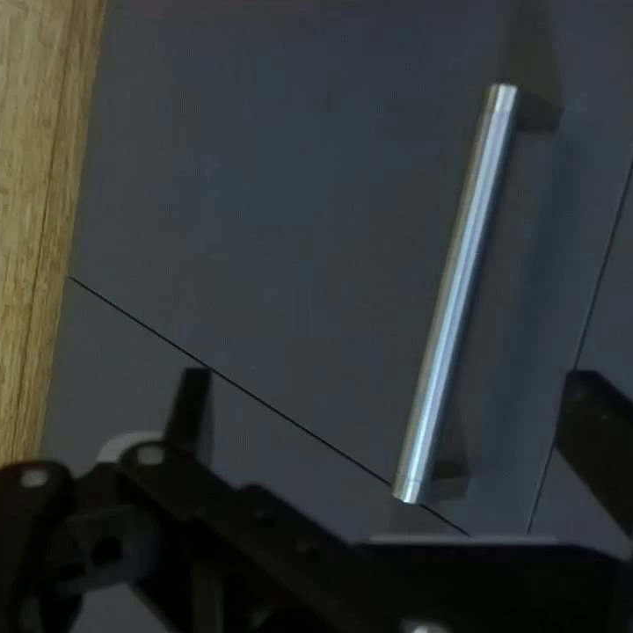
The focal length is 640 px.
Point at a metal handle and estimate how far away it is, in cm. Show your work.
Location: (500, 102)
Edge pixels: (406, 502), (506, 83)
Size in pixels = sqrt((506 - 406)^2 + (502 - 83)^2) = 431 px
Actual size: about 17.2 cm
Distance = focal length * actual size / size in pixels = 640 * 17.2 / 431 = 25.5 cm
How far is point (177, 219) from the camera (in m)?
0.532
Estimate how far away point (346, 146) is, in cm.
36.6
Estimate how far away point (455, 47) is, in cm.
30.7
